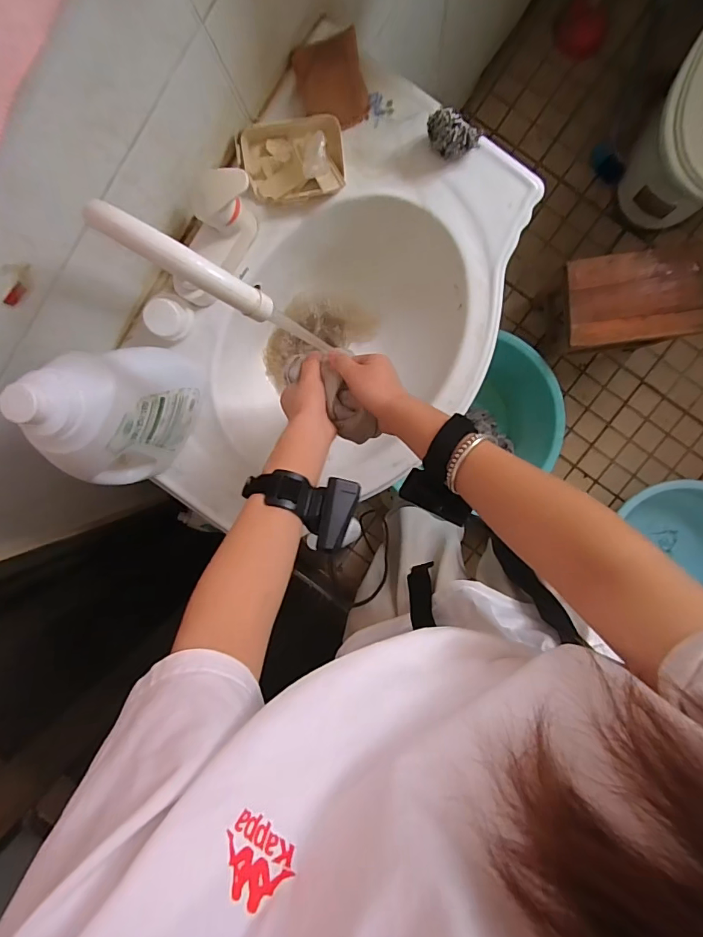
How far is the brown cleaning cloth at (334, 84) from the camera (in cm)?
54.8
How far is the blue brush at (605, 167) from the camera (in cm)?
120.7
